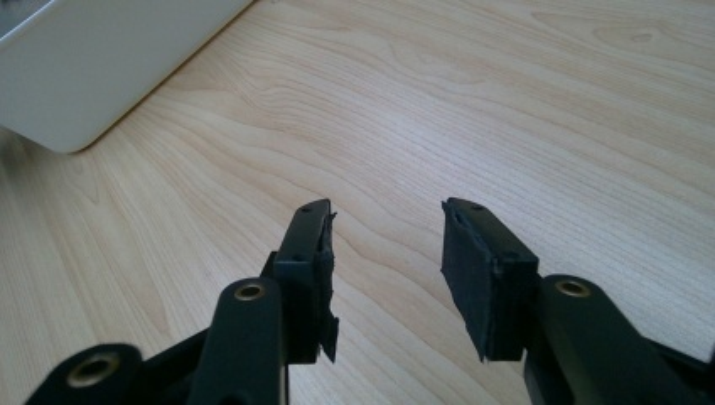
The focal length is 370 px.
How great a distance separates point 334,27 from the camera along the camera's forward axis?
29.3 centimetres

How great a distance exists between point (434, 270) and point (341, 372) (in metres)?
0.064

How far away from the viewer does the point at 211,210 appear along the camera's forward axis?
242 mm

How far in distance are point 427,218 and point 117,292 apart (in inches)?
7.97

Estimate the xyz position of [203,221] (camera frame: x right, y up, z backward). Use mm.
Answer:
(-101, -13, -240)

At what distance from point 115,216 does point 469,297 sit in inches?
10.85

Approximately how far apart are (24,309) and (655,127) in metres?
0.401

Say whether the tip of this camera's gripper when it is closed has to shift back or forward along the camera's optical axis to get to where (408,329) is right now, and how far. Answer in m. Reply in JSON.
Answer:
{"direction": "forward", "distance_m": 0.056}

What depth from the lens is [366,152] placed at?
0.736 ft

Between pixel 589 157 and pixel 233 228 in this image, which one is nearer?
pixel 589 157

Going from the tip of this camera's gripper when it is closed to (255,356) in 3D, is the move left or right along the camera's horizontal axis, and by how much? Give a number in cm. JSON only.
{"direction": "left", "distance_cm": 2.4}

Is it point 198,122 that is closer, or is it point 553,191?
point 553,191

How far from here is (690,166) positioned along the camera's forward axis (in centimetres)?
16.5

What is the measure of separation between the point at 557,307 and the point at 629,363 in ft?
0.043

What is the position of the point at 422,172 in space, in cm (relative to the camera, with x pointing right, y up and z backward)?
(3.7, 1.6, -20.5)

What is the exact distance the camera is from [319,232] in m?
0.085

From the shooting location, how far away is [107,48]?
0.934 feet

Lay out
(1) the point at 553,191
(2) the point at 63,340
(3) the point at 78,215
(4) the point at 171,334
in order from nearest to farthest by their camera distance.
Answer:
(1) the point at 553,191 < (4) the point at 171,334 < (2) the point at 63,340 < (3) the point at 78,215

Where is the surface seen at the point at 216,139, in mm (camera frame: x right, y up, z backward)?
(-105, 47, -274)

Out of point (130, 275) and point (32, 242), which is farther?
point (32, 242)

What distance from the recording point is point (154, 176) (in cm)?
27.7

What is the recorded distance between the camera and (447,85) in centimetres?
22.9

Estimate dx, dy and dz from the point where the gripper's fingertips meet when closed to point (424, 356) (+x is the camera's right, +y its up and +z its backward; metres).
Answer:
(0.021, -0.062, -0.049)

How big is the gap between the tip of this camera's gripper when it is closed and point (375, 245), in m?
0.083

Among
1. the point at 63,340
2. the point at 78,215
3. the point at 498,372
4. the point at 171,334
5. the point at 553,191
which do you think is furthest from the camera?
the point at 78,215

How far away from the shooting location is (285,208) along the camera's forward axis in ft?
0.734

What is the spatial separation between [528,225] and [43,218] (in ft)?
1.173
